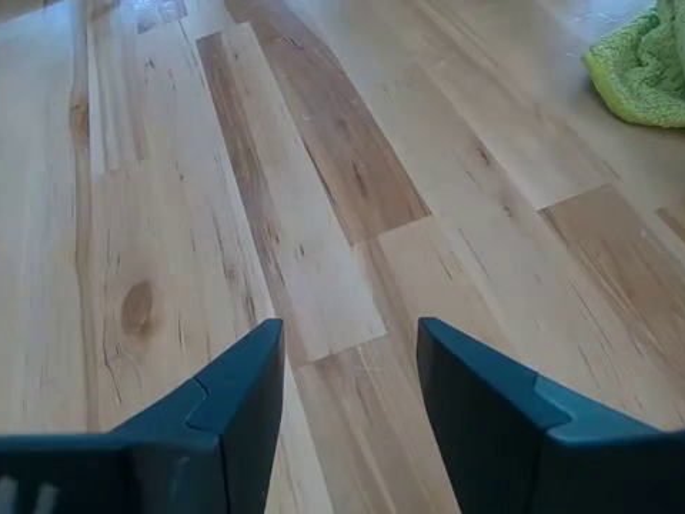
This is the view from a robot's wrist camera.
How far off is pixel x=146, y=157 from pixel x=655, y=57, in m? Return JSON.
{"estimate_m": 0.291}

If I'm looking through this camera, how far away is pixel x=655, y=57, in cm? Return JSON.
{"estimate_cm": 24.9}

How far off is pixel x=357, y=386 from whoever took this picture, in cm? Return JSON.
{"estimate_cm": 19.0}

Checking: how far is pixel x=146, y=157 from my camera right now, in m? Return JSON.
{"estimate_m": 0.285}

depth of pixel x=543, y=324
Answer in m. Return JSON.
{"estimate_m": 0.195}

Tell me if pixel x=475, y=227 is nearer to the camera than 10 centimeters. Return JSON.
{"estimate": false}

